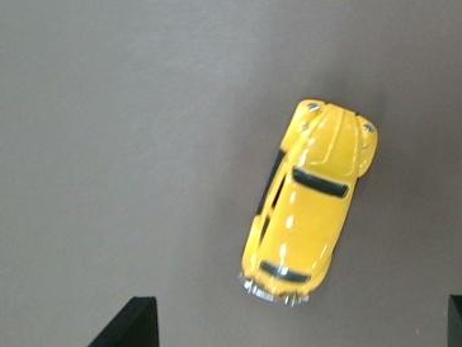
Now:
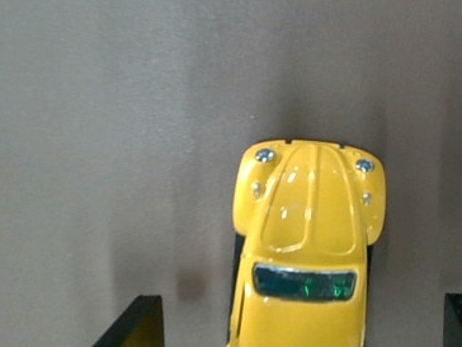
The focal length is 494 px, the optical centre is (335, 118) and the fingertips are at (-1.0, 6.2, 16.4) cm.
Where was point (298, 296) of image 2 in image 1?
[315, 188]
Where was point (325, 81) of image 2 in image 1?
[357, 72]
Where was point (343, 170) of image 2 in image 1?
[355, 128]
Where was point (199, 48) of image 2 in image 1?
[284, 22]
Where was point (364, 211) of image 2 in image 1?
[361, 154]
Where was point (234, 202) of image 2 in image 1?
[287, 130]
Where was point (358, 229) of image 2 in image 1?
[355, 163]
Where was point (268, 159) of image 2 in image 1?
[314, 110]
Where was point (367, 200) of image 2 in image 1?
[365, 148]
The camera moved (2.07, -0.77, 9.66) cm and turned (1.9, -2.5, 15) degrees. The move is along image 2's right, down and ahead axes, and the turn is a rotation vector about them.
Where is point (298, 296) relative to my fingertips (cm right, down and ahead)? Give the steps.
Match in image 1: (315, 188)
Lens distortion: small
With the camera's turn undone = (315, 188) rotated by (-1.9, 2.5, -15) degrees = (357, 205)
Parallax in y = 205 - 296 = -91 px
Pixels from centre = 205 - 118 = 87 px
Depth = (focal length * move down - pixels from centre * move ahead) / parallax = (494 * (-0.77) - 87 * 9.66) / (-91) = (-380.38 - 840.42) / (-91) = -1220.8 / (-91) = 13.4 cm
Right of the camera = (x - centre x) * depth / focal length = (298 - 335) * 13.4 / 494 = -1.0 cm
Down from the camera = (y - centre y) * depth / focal length = (296 - 118) * 13.4 / 494 = 4.8 cm
Offset = (right, down, depth) - fingertips = (-1.0, 4.8, 13.4) - (-1.0, 6.2, 16.4) = (0.0, -1.4, -3.0) cm
Between the fingers? maybe
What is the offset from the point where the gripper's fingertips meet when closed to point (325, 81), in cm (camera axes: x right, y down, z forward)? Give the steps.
Match in image 1: (357, 72)
Lens distortion: small
With the camera's turn undone = (357, 72) rotated by (-1.9, 2.5, -15) degrees = (368, 81)
Parallax in x = 368 - 325 = 43 px
Pixels from centre = 368 - 335 = 33 px
Depth = (focal length * move right - pixels from centre * move ahead) / parallax = (494 * 2.07 - 33 * 9.66) / 43 = (1022.58 - 318.78) / 43 = 703.8 / 43 = 16.4 cm
Right of the camera = (x - centre x) * depth / focal length = (325 - 335) * 16.4 / 494 = -0.3 cm
Down from the camera = (y - centre y) * depth / focal length = (81 - 118) * 16.4 / 494 = -1.2 cm
Offset = (right, down, depth) - fingertips = (-0.3, -1.2, 16.4) - (-1.0, 6.2, 16.4) = (0.7, -7.4, 0.0) cm
Between the fingers? no
